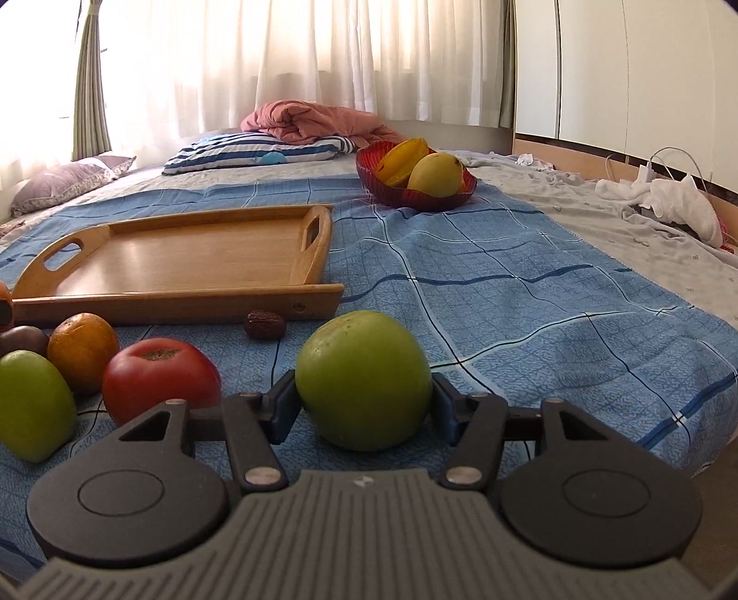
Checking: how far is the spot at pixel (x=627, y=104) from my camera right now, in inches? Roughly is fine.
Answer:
30 in.
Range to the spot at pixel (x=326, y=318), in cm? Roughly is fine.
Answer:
Approximately 24 cm.
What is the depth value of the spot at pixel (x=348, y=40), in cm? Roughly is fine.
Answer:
About 137 cm from the camera.
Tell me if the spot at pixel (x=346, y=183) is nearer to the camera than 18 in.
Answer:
nope
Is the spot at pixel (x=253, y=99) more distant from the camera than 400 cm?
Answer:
nope
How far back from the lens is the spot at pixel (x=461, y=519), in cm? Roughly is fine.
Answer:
Close to 4 cm.
